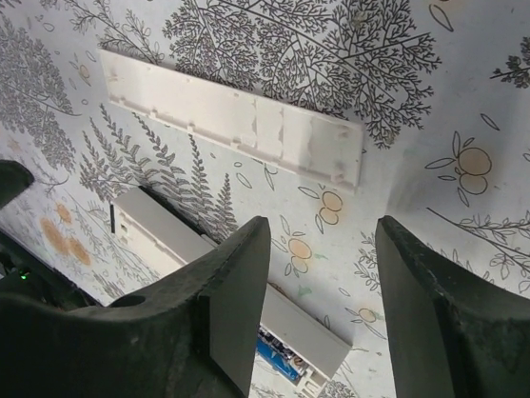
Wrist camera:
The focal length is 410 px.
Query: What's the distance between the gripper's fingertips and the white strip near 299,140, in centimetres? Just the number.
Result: 3.6
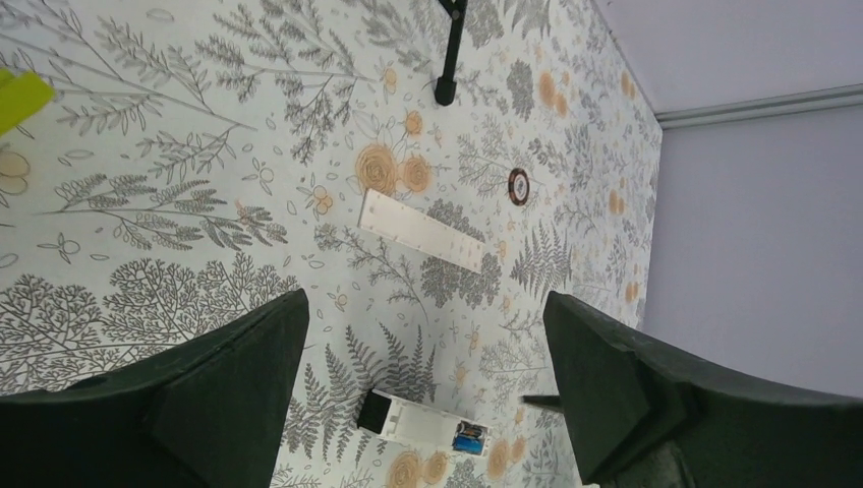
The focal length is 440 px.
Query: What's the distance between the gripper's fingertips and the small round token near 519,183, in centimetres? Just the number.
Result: 33.3
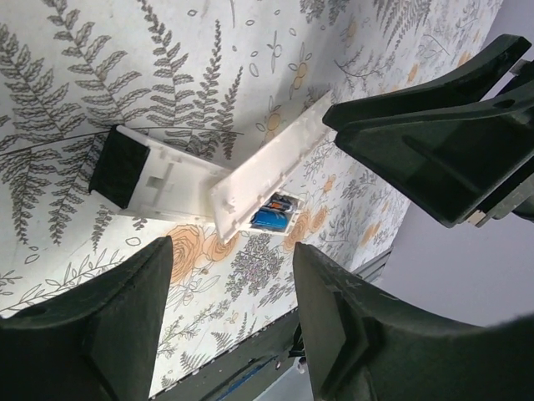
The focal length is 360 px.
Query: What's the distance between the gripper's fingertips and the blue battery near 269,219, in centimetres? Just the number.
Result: 7.4
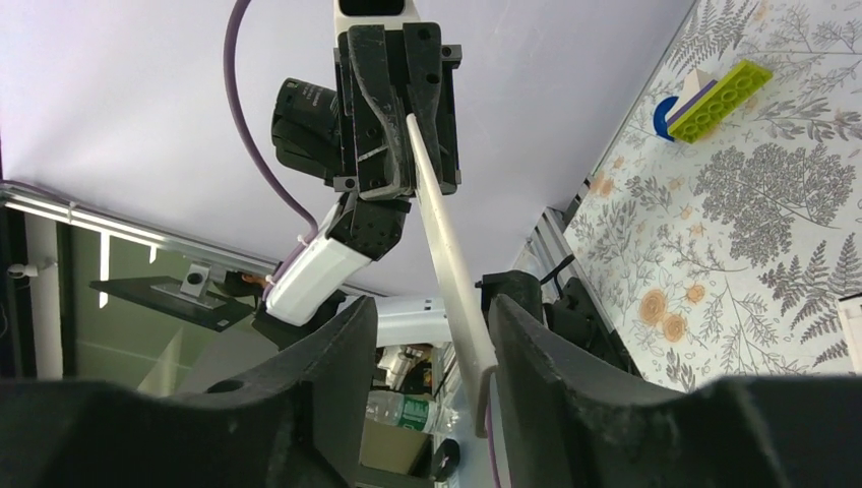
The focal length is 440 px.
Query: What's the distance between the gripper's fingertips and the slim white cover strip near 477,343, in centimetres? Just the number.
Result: 3.5
